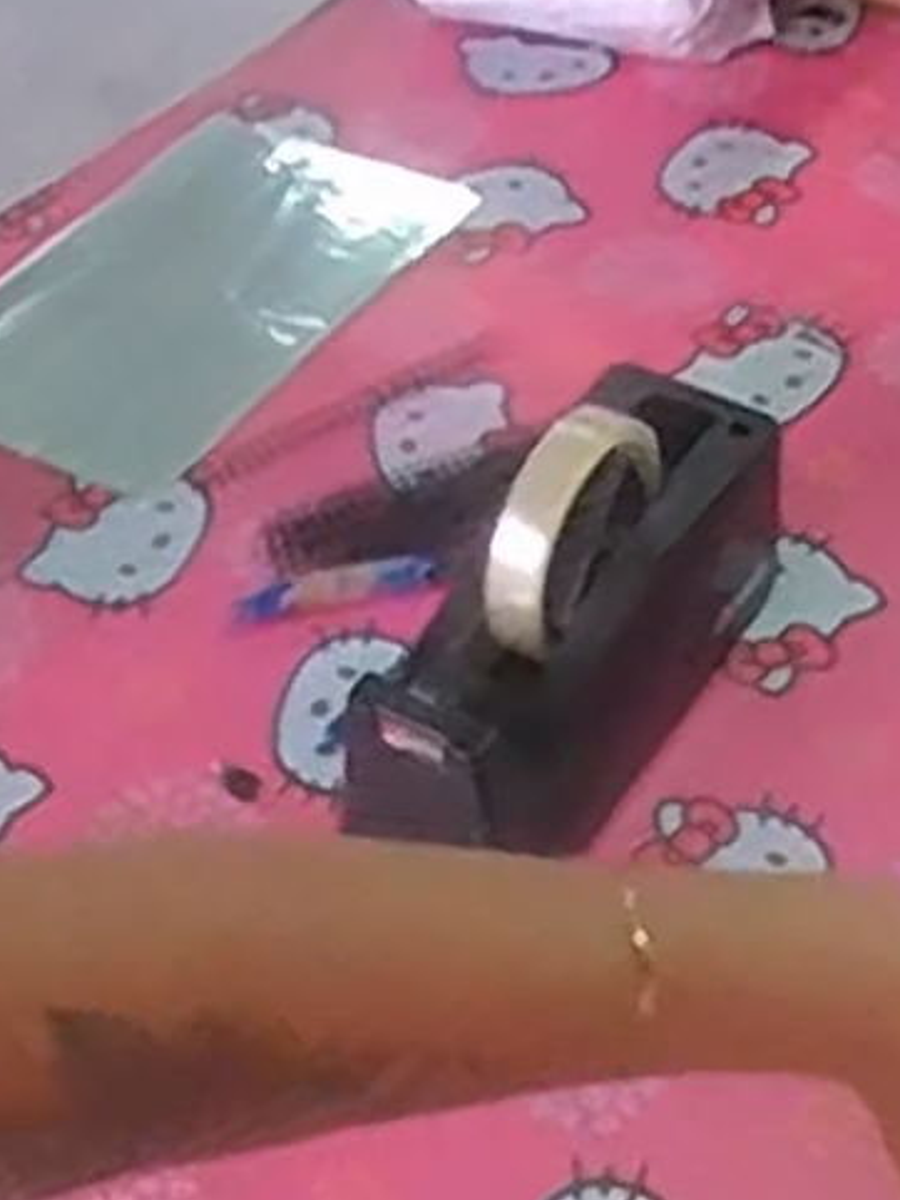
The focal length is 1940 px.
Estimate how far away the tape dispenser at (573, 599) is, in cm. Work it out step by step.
Endpoints: (736, 402), (420, 840)
True span ~ 19.3 cm
Span in pixels = sqrt((736 - 420)**2 + (840 - 402)**2) = 540 px
Depth = focal length * true span / span in pixels = 1940 * 19.3 / 540 = 69.3 cm
